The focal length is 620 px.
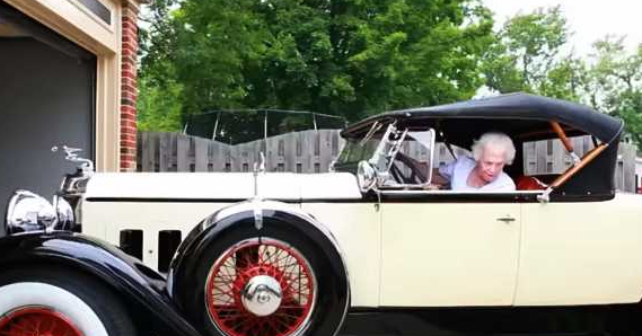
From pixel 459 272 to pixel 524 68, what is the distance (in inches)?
1427

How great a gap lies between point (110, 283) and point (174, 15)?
8.29 meters

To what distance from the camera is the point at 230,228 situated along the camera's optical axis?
2.97 metres

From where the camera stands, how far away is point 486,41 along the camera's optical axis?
17.6 meters

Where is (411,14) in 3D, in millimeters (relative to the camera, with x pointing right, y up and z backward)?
(2234, 3809, -15389)

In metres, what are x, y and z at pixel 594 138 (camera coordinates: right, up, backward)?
(1.55, 0.17, -3.51)

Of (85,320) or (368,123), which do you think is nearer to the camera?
(85,320)

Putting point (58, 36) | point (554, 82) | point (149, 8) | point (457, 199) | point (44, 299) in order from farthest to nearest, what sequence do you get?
point (554, 82), point (149, 8), point (58, 36), point (457, 199), point (44, 299)

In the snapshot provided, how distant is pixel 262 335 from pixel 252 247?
0.46 meters

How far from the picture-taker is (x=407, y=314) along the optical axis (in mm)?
3331

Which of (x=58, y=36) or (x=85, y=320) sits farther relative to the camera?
(x=58, y=36)

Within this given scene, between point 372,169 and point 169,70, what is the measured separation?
8.44 metres

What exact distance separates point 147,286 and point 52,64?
3846mm

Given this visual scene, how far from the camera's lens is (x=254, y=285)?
3.00m

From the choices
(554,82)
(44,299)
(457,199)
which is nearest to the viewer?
(44,299)

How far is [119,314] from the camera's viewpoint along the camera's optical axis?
9.33 ft

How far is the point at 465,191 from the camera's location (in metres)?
3.33

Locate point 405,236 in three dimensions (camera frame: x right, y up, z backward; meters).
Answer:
(0.45, -0.36, -3.25)

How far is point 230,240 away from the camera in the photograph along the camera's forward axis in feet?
9.79

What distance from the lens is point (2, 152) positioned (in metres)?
5.91

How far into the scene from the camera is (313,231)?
3.01 m

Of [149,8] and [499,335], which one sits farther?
[149,8]

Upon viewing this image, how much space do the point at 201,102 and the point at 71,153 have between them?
8.16 metres
